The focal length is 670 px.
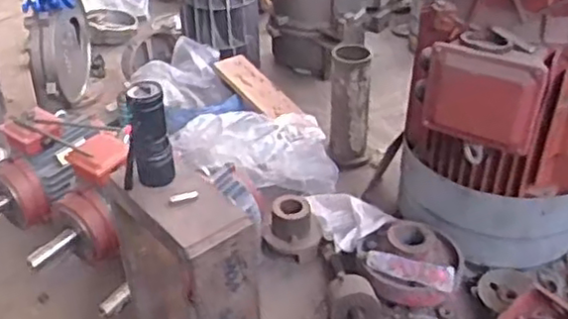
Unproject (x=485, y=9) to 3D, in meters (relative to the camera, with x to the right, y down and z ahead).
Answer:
(0.321, -0.245, 1.138)

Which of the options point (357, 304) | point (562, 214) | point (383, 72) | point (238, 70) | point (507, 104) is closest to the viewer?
point (507, 104)

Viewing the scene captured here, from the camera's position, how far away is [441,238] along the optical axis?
1.321 meters

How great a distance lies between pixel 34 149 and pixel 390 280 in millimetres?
733

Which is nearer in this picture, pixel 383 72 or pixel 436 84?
pixel 436 84

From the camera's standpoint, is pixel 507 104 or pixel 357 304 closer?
pixel 507 104

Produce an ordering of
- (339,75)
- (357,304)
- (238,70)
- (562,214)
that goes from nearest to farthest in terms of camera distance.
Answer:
(357,304)
(562,214)
(339,75)
(238,70)

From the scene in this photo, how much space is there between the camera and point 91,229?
4.146 ft

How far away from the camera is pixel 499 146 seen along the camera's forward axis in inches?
45.15

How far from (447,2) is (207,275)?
0.648 metres

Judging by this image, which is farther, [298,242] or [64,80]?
[64,80]

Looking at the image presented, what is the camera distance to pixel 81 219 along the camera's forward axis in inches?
49.84

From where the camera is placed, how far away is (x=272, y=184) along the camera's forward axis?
1.597m

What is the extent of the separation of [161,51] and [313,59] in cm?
44.0

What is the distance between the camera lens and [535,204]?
1.289m

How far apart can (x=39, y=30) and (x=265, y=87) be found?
1.969 feet

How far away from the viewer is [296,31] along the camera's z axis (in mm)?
1948

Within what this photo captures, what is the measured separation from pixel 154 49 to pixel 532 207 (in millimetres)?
1048

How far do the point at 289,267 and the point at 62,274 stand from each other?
1.486 ft

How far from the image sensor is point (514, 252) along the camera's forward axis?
1.363m

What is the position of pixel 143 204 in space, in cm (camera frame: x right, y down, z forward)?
(-18.6, 6.0, 87.8)

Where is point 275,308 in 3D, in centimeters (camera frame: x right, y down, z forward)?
(-2.1, 28.0, 131.1)

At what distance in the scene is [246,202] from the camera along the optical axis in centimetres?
132.3
